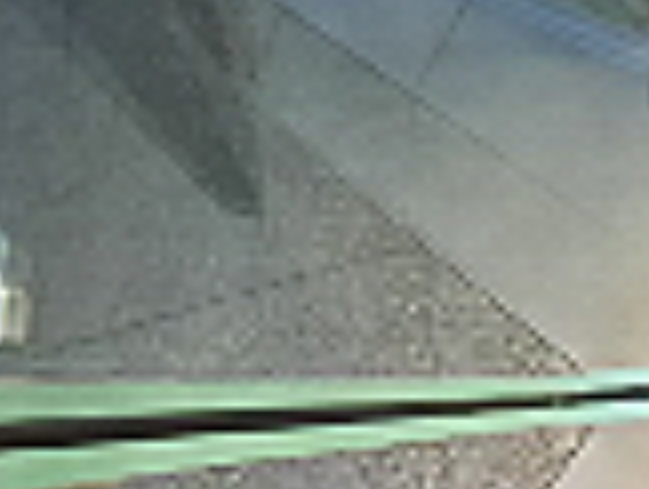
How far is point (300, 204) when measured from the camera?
1450 millimetres

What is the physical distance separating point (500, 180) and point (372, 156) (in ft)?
0.885

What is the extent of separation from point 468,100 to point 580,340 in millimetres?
461

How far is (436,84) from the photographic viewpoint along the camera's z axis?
1292 mm

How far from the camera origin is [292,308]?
4.764 ft

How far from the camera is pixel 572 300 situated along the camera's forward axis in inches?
44.19

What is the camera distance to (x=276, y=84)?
1.476 metres

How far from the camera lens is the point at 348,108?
55.25 inches

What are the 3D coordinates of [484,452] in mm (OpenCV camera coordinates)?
(283, 368, 1264)

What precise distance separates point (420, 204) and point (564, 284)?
1.025ft

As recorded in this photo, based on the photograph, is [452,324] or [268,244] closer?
[452,324]

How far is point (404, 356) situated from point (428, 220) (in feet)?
0.819

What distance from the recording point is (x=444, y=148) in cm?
129.8

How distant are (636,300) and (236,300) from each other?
810 millimetres

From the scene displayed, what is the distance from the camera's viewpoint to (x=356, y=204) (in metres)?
1.389

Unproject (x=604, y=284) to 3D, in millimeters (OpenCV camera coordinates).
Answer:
(439, 64, 1094)

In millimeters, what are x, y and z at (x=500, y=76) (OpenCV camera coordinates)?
(305, -293, 1217)

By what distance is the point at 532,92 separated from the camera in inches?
46.69

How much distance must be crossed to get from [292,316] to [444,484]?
434 mm

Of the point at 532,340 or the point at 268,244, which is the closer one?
the point at 532,340

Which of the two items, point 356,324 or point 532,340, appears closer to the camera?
point 532,340
